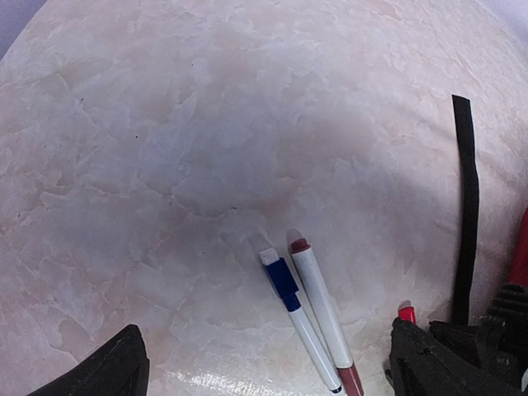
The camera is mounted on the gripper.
Input: If the black strap @ (460, 103) slides right in the image, does the sideways gap between it and the marker @ (279, 274) get smaller?
Output: no
Input: In image pixel coordinates, with x growing rightward, does the black strap @ (460, 103) have a smaller x value than the marker @ (279, 274)?
Output: no
